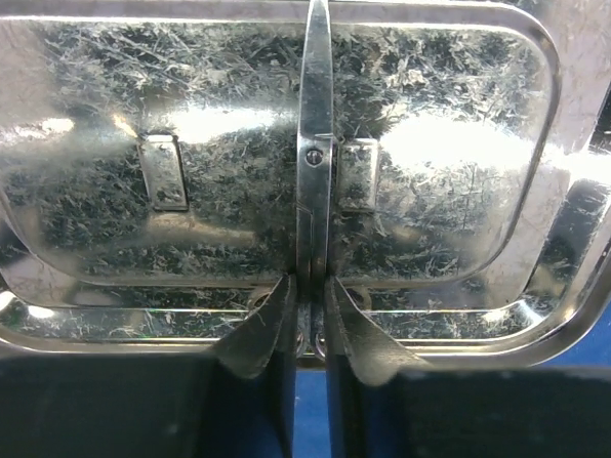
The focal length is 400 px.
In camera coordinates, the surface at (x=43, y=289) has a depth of 15.0cm.
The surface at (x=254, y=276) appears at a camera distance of 14.6cm.
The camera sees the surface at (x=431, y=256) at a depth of 14.2cm.
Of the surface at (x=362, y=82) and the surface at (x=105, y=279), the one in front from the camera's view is the surface at (x=362, y=82).
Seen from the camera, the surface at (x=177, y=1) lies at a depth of 10.1cm.
